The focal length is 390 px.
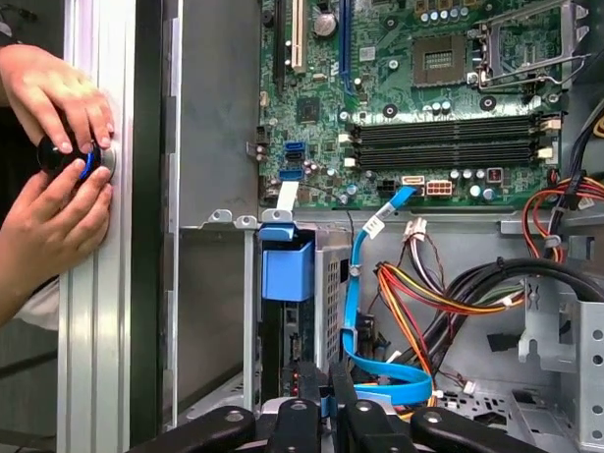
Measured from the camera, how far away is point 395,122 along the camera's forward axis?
12.78 inches

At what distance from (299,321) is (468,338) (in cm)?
18.3

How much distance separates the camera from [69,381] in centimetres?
45.6

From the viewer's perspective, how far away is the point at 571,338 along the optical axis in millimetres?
248

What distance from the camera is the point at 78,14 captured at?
459 mm

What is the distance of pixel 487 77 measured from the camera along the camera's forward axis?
300mm

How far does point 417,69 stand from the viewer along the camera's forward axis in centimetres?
31.8

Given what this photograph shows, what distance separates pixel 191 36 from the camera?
0.263 m

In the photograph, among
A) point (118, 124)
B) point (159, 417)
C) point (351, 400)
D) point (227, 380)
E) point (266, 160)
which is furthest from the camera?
point (118, 124)

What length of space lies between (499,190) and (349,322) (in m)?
0.156

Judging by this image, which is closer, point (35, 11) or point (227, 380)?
point (227, 380)

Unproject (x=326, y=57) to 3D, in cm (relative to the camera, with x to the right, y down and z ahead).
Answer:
(2.2, -15.0, 34.5)

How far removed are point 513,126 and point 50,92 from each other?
0.434 metres

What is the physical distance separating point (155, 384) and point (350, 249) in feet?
0.496

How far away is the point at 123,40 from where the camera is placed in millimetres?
439

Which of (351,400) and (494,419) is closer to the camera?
(351,400)

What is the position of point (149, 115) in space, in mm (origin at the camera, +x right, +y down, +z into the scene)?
(-84, -61, 214)

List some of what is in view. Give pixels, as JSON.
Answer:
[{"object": "flat blue cable", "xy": [353, 286]}]
